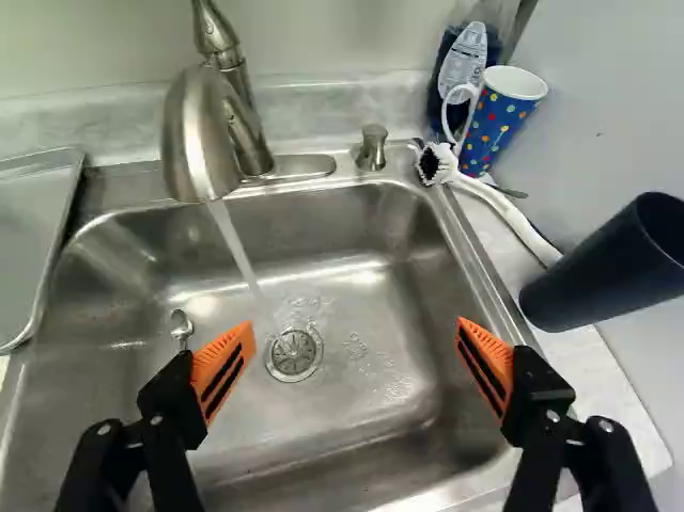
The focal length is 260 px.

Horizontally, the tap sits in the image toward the left.
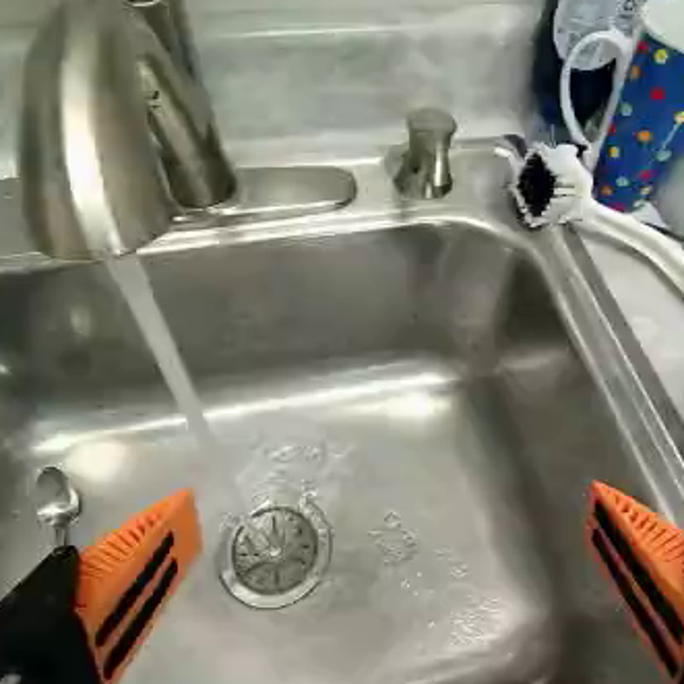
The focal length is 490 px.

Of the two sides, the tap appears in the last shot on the left.
